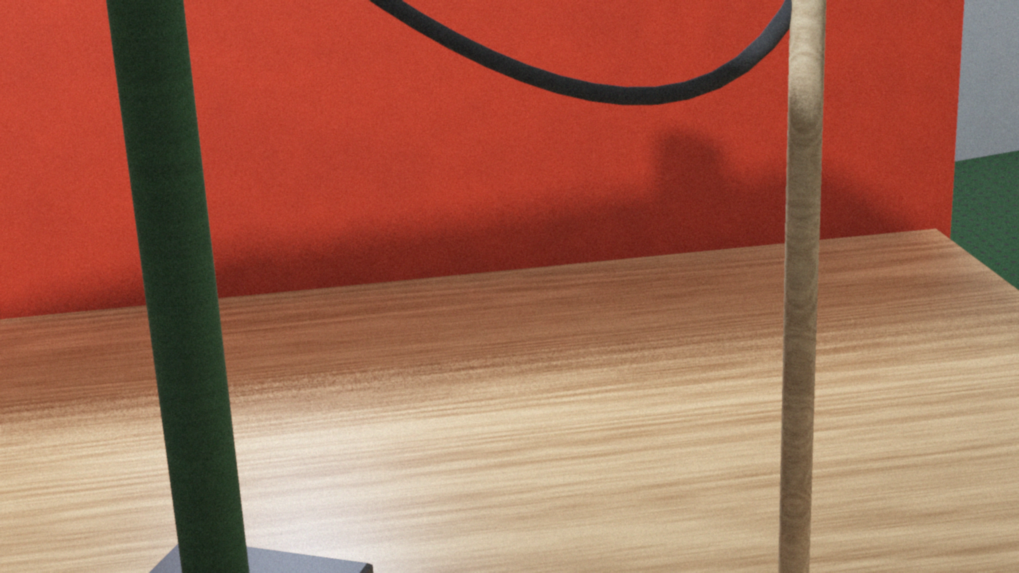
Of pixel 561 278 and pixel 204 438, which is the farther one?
pixel 561 278

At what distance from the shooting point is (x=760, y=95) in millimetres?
1155

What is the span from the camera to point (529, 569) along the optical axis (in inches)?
30.37

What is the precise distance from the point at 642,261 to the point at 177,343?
1.873 ft

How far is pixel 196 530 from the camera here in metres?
0.690

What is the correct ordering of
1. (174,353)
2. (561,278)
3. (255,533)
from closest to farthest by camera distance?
(174,353), (255,533), (561,278)

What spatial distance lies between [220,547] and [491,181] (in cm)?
50.1

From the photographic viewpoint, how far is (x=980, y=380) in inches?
37.54

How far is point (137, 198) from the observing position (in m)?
0.640

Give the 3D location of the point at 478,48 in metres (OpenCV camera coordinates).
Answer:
(-0.011, -0.088, 0.583)

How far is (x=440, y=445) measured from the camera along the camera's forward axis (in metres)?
0.903

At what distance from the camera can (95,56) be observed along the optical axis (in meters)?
1.066

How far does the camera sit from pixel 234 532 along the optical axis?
2.287 ft

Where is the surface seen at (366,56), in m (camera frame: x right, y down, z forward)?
(-0.099, -0.160, 1.097)

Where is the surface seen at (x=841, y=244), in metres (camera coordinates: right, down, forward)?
(0.251, -0.032, 1.191)

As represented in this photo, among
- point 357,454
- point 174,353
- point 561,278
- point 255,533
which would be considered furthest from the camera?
point 561,278

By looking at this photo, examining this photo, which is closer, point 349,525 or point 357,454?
point 349,525

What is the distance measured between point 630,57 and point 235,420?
0.395 m

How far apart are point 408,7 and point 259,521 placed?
34.4cm

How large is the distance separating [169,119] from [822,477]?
0.412 meters

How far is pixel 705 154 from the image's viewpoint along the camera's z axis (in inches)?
45.81

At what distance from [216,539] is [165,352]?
0.091m
